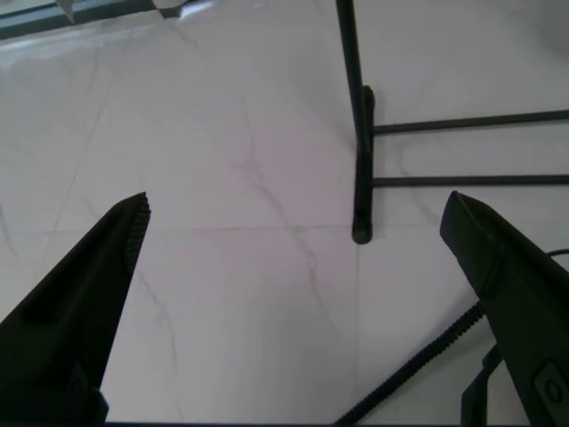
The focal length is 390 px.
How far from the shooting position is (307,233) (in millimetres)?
831

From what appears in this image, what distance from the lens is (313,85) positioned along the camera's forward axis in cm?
103.3

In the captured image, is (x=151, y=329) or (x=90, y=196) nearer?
(x=151, y=329)

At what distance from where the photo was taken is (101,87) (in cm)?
124.4

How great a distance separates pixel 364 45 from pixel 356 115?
0.414 m

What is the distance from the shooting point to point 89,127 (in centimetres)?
116.4

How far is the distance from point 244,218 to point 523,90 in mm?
685

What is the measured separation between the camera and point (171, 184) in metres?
0.981

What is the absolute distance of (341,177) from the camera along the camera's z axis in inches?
34.56

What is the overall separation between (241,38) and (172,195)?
1.858 ft

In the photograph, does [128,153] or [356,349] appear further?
[128,153]

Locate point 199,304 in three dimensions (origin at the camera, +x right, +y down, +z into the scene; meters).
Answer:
(-0.179, 0.191, 0.807)

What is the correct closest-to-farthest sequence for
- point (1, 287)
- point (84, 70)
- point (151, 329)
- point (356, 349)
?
1. point (356, 349)
2. point (151, 329)
3. point (1, 287)
4. point (84, 70)

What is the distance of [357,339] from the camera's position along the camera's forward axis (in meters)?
0.709

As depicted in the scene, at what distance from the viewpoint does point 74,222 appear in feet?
3.264

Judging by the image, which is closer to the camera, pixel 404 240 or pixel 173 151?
pixel 404 240

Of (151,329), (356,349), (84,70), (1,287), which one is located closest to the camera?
(356,349)

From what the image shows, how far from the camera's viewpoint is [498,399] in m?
0.617

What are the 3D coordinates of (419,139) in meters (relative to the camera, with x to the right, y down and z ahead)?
(0.301, -0.166, 0.880)

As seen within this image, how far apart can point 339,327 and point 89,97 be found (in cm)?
107.7

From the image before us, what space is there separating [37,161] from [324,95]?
885 millimetres

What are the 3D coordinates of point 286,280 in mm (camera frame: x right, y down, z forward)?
(3, 137, 791)

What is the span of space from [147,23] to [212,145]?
2.181 ft
